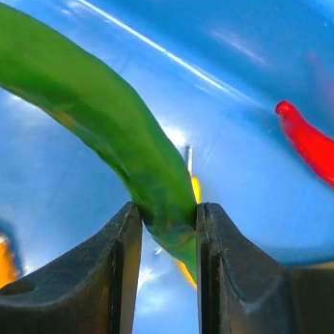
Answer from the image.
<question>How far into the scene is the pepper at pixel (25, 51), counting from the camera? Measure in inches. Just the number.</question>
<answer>3.3</answer>
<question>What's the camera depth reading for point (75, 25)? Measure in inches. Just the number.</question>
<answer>9.9</answer>
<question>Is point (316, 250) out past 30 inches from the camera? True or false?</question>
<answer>False.</answer>
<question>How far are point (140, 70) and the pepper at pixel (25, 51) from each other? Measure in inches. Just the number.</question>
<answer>7.1</answer>
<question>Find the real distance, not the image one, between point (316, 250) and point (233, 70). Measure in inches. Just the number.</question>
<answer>5.6</answer>
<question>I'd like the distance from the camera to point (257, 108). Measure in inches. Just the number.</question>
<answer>10.8</answer>
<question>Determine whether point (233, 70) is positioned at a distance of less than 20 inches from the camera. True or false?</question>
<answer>True.</answer>
